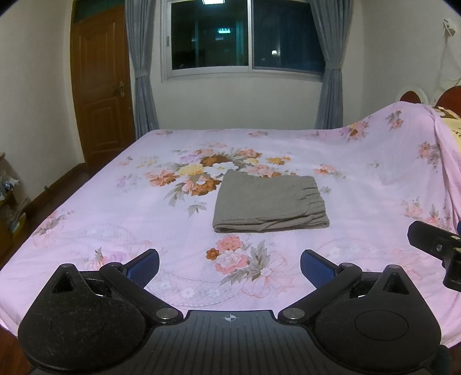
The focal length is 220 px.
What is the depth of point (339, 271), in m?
0.090
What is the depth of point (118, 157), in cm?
100.2
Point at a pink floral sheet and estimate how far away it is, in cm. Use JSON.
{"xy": [115, 219], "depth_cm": 56.4}
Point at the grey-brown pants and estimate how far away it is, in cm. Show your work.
Location: (269, 206)
Endpoints: (216, 201), (324, 200)
Size in pixels = √((324 - 216)² + (201 - 200)²) = 108 px
True size ≈ 28.7 cm
Depth = focal length · true size / size in pixels = 220 · 28.7 / 108 = 58.5 cm
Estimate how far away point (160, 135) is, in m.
1.332
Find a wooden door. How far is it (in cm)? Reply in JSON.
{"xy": [101, 86], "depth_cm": 184.6}
